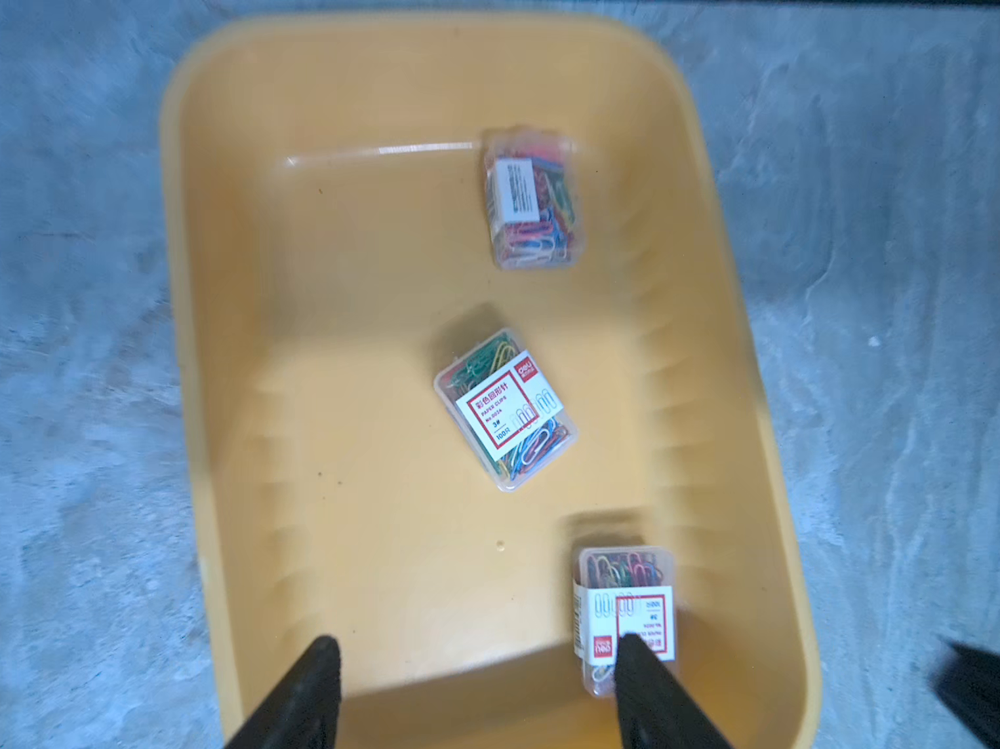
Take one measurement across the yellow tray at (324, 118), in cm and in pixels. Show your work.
Real size: about 25.7 cm
Edge pixels: (187, 434), (759, 377)
Size in the image = sqrt((759 - 187)^2 + (434 - 377)^2) = 575 px
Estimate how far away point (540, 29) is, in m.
0.222
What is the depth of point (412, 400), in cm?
25.1
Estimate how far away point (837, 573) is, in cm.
28.6
